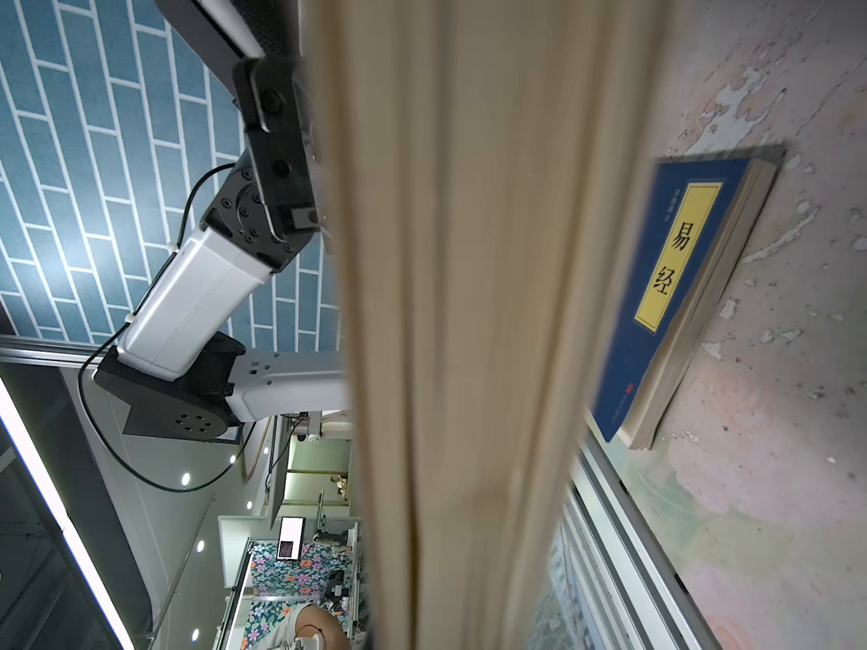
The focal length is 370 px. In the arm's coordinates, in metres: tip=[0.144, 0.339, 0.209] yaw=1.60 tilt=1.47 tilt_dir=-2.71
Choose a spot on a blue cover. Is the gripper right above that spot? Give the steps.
Blue cover: pixel (635, 342)
Where the gripper would land: right of the image
Offset right in the image ≈ -0.064 m
Offset up in the image ≈ 0.150 m
Image right, in the arm's axes = (cos(yaw), sin(yaw)) = (cos(1.60), sin(1.60)) = (-0.029, 1.000)
Image up, in the arm's axes = (-sin(yaw), cos(yaw)) = (-1.000, -0.029)
Move = offset right × image right + offset up × image up = -0.064 × (-0.029, 1.000) + 0.150 × (-1.000, -0.029) = (-0.148, -0.068) m
New position = tip + move = (0.144, 0.339) + (-0.148, -0.068) = (-0.004, 0.271) m
Length of the move = √((-0.148)² + (-0.068)²) = 0.163 m
Lined up (within 0.02 m)? 0.163 ≥ 0.02, so no
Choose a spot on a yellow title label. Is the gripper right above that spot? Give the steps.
Yellow title label: pixel (700, 195)
Where the gripper would land: right of the image
Offset right in the image ≈ 0.024 m, ignoring height (the point only appears left of the landing spot because of the viewpoint)
Offset up in the image ≈ 0.195 m
Image right, in the arm's axes = (cos(yaw), sin(yaw)) = (cos(1.60), sin(1.60)) = (-0.029, 1.000)
Image up, in the arm's axes = (-sin(yaw), cos(yaw)) = (-1.000, -0.029)
Move = offset right × image right + offset up × image up = 0.024 × (-0.029, 1.000) + 0.195 × (-1.000, -0.029) = (-0.196, 0.018) m
New position = tip + move = (0.144, 0.339) + (-0.196, 0.018) = (-0.052, 0.357) m
Length of the move = √((-0.196)² + 0.018²) = 0.197 m
Lined up (within 0.02 m)? 0.197 ≥ 0.02, so no
